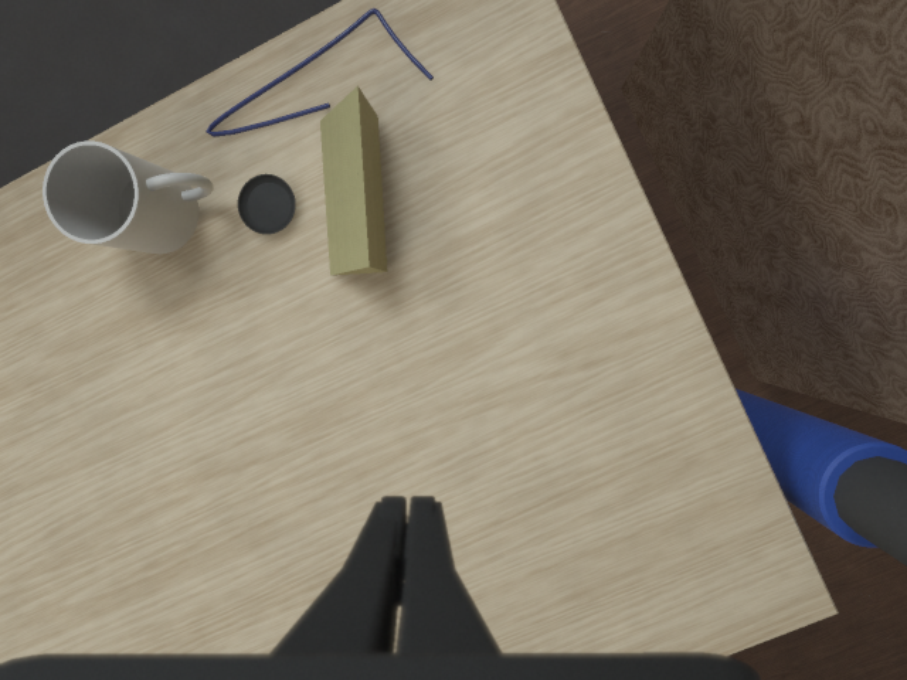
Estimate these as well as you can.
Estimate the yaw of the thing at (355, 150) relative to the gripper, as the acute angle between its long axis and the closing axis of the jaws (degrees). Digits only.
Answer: 87
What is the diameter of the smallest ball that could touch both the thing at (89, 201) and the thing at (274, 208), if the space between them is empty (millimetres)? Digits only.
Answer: 23
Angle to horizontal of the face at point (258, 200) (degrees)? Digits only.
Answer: 0
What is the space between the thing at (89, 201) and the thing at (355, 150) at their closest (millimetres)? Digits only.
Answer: 94
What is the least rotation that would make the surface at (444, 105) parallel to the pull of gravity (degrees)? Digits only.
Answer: 90
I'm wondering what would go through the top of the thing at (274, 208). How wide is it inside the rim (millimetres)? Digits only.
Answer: 52
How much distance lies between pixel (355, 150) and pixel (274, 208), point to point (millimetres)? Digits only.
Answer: 113
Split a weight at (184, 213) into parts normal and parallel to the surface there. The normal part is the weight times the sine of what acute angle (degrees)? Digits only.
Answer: 0
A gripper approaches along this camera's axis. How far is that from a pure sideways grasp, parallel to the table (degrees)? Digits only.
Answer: 84
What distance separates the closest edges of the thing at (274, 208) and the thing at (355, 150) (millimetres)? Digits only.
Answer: 26
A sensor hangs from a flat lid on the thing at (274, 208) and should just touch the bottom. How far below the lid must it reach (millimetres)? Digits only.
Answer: 6
